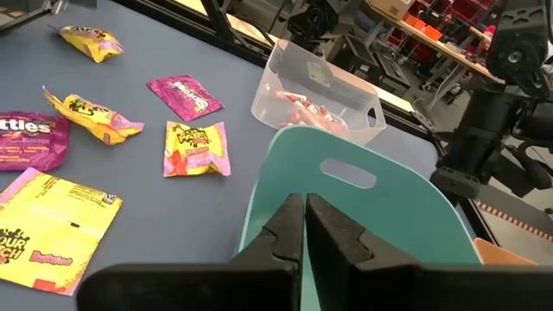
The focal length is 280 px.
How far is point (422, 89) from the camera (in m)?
3.676
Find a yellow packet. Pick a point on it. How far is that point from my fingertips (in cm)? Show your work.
Where the fingertips would meet: at (305, 204), depth ≈ 10.9 cm
Yellow packet: at (58, 212), depth ≈ 21.4 cm
Forward = object depth − fingertip depth = 21.4 − 10.9 = 10.5 cm
Right of the fingertips ≈ -18.1 cm
Down from the fingertips ≈ 2.5 cm
Total distance = √(forward² + right² + down²) = √(10.5² + (-18.1)² + 2.5²) = 21.1 cm
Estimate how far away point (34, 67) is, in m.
0.305
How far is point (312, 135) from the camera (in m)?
0.243
